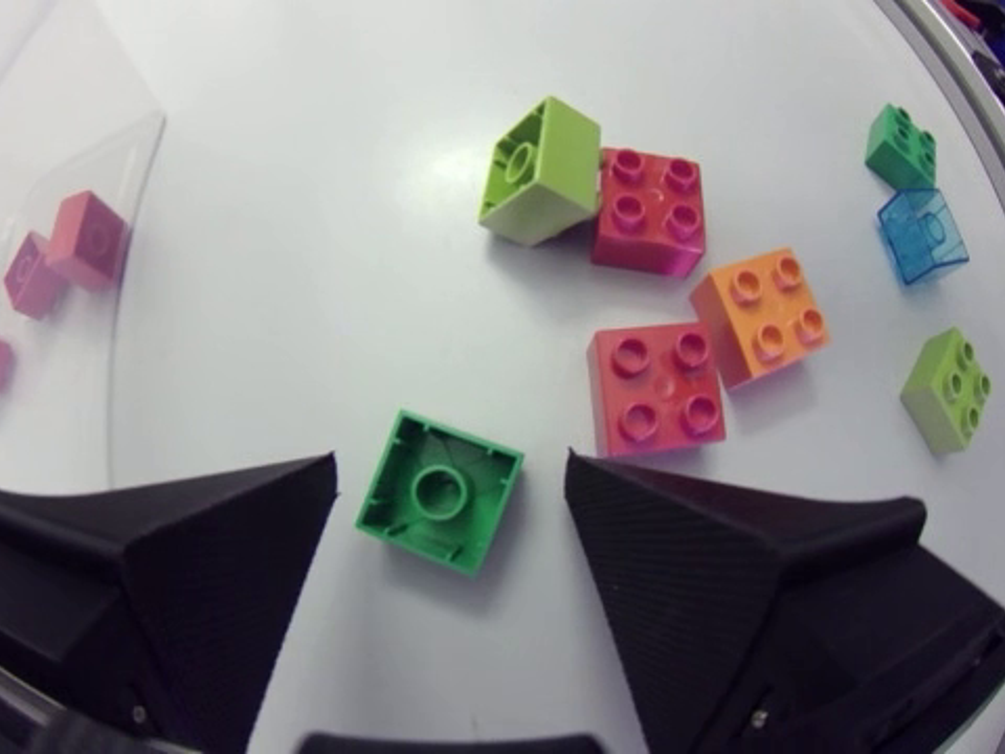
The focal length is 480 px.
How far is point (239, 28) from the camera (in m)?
0.209
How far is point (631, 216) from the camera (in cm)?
12.2
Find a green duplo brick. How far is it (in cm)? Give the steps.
Location: (442, 482)
Edges: (379, 468), (500, 516)
Size in pixels = √((500 - 379)² + (516 - 468)²) = 130 px
Physical size ≈ 3.1 cm
Depth = focal length · physical size / size in pixels = 480 · 3.1 / 130 = 11.4 cm
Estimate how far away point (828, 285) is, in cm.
12.5
